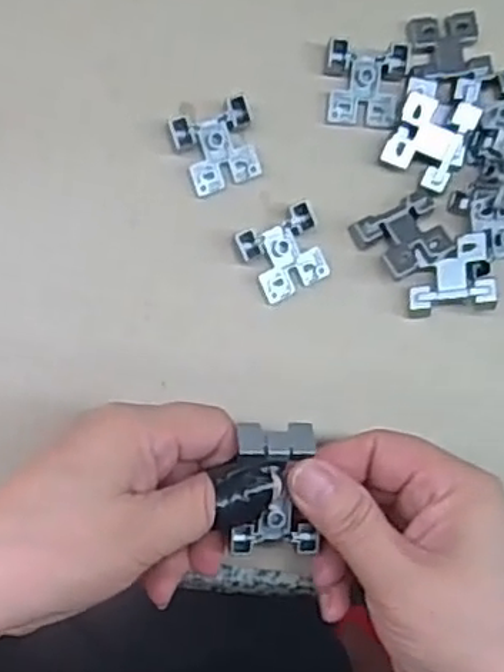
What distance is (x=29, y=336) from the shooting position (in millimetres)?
313

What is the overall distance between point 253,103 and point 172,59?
0.037 meters

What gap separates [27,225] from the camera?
32.1cm

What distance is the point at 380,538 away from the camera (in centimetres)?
26.6

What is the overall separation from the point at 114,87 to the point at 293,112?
72mm

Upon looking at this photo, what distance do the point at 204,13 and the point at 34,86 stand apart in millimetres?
74

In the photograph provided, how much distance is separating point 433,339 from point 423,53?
113 mm

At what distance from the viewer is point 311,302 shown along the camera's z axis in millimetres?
334

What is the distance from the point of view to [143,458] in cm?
25.5

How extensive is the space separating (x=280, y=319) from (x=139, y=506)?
0.114 metres

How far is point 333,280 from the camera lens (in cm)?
33.8

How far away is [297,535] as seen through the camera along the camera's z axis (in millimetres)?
282

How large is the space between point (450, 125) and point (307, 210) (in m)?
0.064

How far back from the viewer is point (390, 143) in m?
0.346

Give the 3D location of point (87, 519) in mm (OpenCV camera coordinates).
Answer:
(-50, 56, 234)

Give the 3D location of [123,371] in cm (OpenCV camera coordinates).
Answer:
(-5.2, 1.5, 31.8)

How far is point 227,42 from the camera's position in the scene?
1.136 feet

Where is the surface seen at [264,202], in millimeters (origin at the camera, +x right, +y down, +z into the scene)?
(3, -51, 337)
